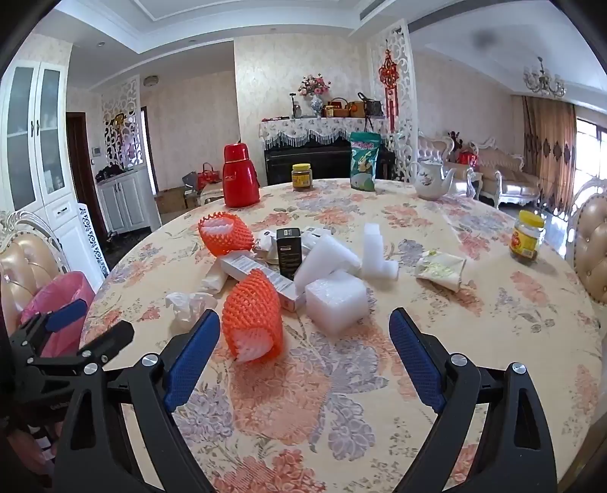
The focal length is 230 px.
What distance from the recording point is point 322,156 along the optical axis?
2441 mm

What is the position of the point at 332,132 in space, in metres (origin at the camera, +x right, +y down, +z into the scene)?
(0.308, -1.366, 2.465)

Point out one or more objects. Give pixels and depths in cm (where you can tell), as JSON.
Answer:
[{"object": "pink bag", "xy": [61, 302]}, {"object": "crumpled wrapper", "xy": [440, 271], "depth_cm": 33.2}, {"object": "crumpled white tissue", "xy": [187, 305], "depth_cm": 28.2}, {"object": "black box", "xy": [288, 253], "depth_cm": 37.1}, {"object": "floral table", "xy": [341, 399], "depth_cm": 20.3}]

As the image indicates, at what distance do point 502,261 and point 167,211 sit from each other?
4.486 metres

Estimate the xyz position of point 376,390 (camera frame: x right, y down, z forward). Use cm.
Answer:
(7.5, 14.7, 20.8)

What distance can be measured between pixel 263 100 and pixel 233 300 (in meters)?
2.927

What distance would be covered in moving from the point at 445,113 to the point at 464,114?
519 millimetres

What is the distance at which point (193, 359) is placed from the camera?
0.085 meters

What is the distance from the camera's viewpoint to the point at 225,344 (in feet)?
0.910

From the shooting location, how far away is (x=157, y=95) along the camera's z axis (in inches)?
114.25

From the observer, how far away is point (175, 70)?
7.855ft

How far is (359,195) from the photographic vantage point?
33.41 inches

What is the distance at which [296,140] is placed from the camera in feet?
7.971

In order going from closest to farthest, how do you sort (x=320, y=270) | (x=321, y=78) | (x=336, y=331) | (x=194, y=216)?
(x=336, y=331) < (x=320, y=270) < (x=194, y=216) < (x=321, y=78)

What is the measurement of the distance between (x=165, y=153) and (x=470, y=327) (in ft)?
15.316

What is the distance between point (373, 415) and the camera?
0.181 meters

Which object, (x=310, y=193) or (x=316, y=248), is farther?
(x=310, y=193)

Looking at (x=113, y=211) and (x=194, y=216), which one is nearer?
(x=194, y=216)
